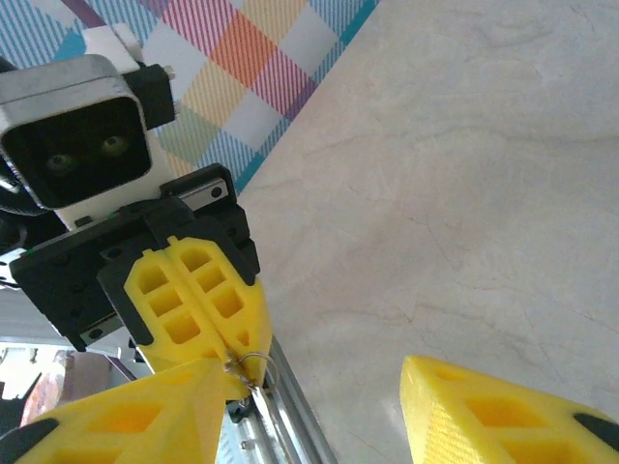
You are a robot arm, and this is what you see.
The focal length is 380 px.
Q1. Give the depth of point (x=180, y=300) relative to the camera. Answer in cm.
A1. 14.5cm.

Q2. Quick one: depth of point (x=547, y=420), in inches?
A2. 2.4in.

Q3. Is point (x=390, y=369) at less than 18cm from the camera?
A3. No.

